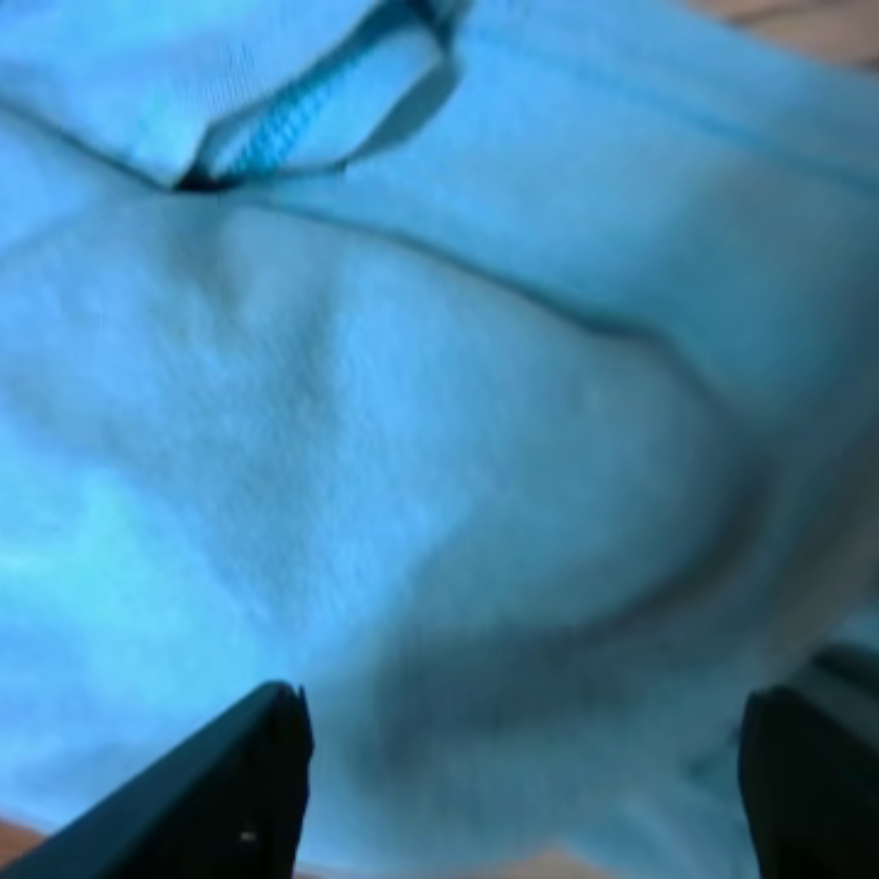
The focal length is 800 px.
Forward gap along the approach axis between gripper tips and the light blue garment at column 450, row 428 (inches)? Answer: Around 1.6 in to go.
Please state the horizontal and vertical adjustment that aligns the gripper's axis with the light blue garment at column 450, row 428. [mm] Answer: You'd move 11 mm left and 21 mm up.
